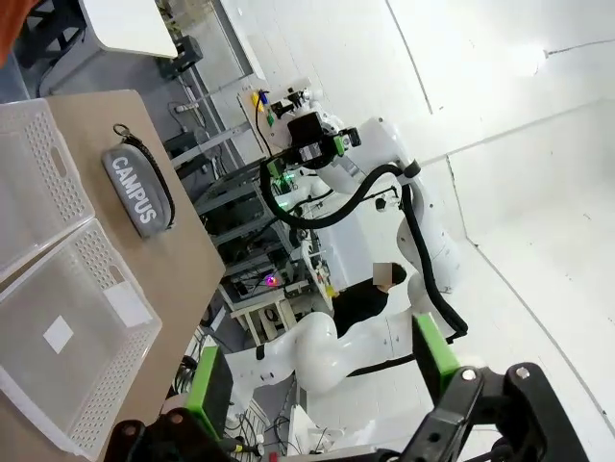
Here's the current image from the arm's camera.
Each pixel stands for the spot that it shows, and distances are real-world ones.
est. distance the point at <61, 332> to the point at <258, 291>:
8.1 feet.
distance camera to the point at <61, 332>:
1.3 feet.
the point at <351, 32> z-depth:
11.0 feet.
farther from camera (the point at <435, 338> vs the point at <149, 442>):
The point at <435, 338>.
the point at <230, 14> distance from viewpoint:
8.4 feet.
measured depth of the point at <258, 291>:
9.4 feet.
camera depth of the point at <270, 325>:
9.9 feet.
